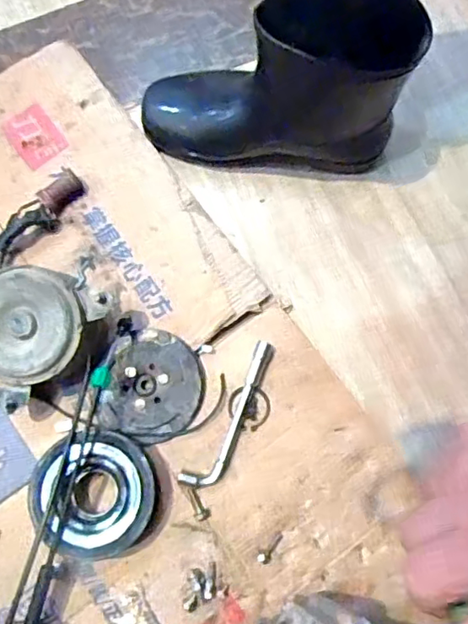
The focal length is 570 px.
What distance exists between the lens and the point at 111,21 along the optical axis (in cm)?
64.1

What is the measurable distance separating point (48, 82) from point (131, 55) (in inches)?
3.85

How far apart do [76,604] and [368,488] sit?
0.897 feet

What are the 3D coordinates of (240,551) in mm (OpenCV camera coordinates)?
(6, 210, 491)

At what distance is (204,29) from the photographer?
0.64 m

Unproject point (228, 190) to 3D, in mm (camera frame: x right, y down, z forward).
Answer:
(-5, -125, 588)

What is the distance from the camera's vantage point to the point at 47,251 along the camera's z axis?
21.78 inches

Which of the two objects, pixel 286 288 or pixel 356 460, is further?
pixel 286 288

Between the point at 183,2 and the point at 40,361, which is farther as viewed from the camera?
the point at 183,2

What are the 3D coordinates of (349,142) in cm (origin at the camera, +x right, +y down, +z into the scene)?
(10.8, -15.8, 53.6)

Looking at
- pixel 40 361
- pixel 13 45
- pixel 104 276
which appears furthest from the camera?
pixel 13 45

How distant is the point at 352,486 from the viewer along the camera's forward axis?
19.87 inches

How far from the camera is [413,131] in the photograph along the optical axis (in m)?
0.61

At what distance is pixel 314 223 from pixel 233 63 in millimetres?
211

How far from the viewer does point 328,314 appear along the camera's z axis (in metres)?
0.55

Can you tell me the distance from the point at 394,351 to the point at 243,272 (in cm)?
16.4

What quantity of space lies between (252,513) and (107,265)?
0.27m

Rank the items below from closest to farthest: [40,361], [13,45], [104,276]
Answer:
1. [40,361]
2. [104,276]
3. [13,45]

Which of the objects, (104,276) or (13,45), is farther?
(13,45)

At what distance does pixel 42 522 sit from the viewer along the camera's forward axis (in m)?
0.46

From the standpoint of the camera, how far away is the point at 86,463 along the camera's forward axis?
477 mm

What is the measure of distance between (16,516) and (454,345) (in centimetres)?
43.6

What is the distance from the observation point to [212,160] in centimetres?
58.0
